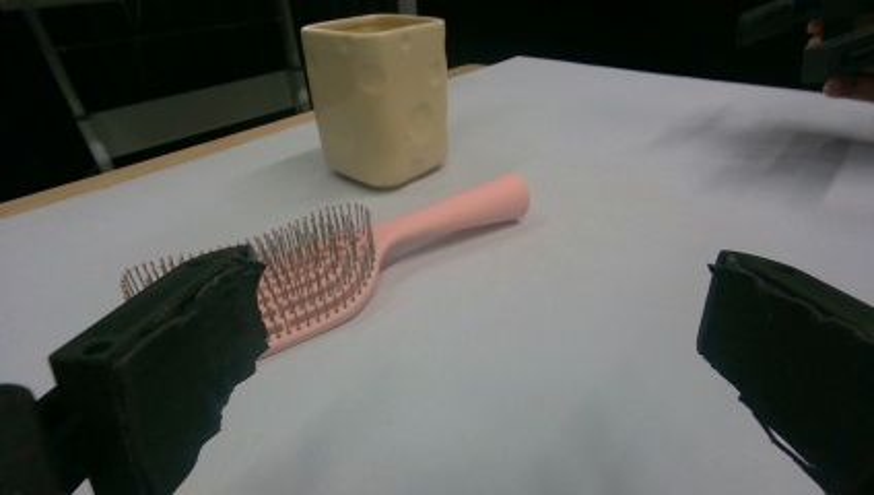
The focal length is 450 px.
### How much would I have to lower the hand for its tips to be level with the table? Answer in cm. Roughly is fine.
9 cm

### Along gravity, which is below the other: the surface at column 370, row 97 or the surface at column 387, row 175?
the surface at column 387, row 175

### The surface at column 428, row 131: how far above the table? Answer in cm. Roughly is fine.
4 cm

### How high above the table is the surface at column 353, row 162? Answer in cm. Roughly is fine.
2 cm

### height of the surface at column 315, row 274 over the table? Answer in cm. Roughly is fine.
2 cm

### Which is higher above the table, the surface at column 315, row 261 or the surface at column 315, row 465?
the surface at column 315, row 261

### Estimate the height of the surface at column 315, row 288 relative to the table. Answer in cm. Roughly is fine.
2 cm

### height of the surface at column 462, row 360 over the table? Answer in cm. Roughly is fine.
0 cm

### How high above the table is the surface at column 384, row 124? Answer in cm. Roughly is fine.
5 cm

